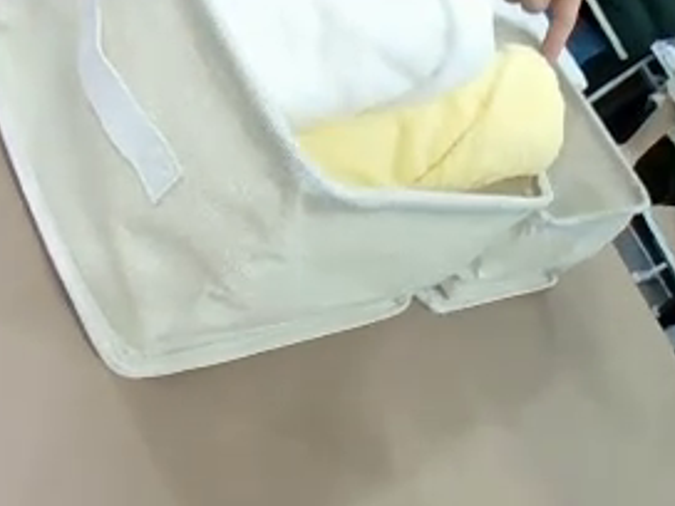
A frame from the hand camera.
Looking at this photo, what's the depth of point x=671, y=355 (millimeters)? Tell me briefly. That's 1061 millimetres.
checking depth order, point x=643, y=430 or point x=366, y=470 nearer the camera? Tell me briefly. It looks like point x=366, y=470 is nearer.
the camera and point x=395, y=60 more than 1000 millimetres apart? (yes/no) No
the camera and point x=182, y=202 more than 300 millimetres apart? (yes/no) Yes
Can you tell how far point x=415, y=338 is from the camera (millimeters)? Tell me briefly. Somewhere near 611 millimetres.
Kindly provide the distance between point x=395, y=60 and point x=671, y=355. Measure in millimeters. Tell me briefly. It's about 775 millimetres.
